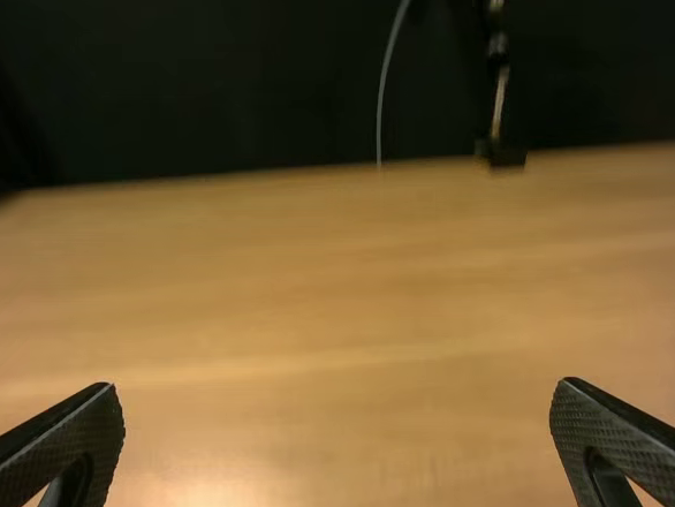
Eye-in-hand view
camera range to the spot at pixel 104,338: 34.1 centimetres
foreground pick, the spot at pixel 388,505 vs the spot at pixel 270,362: the spot at pixel 388,505
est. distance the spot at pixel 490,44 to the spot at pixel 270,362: 50.2 centimetres
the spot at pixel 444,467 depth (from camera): 24.6 centimetres
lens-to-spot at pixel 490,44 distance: 58.1 centimetres
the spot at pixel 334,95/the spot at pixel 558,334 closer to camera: the spot at pixel 558,334
